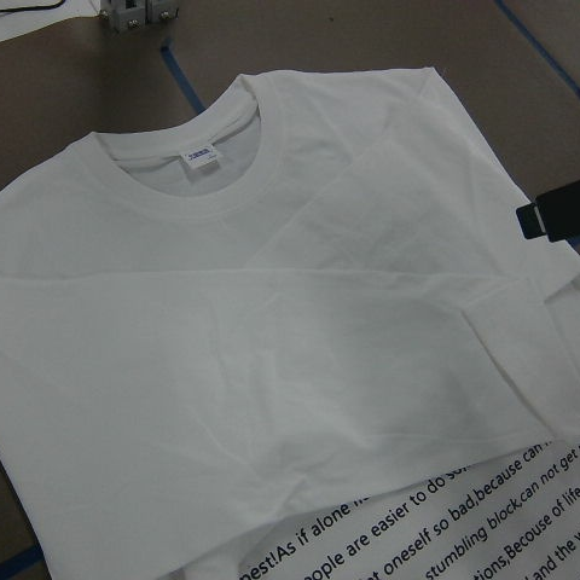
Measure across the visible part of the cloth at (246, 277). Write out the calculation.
Actual size ~ 33.3 cm
Edge pixels: (186, 124), (335, 502)
Size in pixels = sqrt((335 - 186)**2 + (502 - 124)**2) = 406 px
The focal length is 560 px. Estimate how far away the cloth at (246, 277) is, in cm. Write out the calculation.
Distance = focal length * actual size / size in pixels = 560 * 33.3 / 406 = 45.9 cm
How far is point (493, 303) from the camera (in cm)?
47.2
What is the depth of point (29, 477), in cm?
35.8
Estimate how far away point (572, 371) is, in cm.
45.8
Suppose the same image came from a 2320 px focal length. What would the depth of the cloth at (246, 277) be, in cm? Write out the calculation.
Distance = focal length * actual size / size in pixels = 2320 * 33.3 / 406 = 190.3 cm
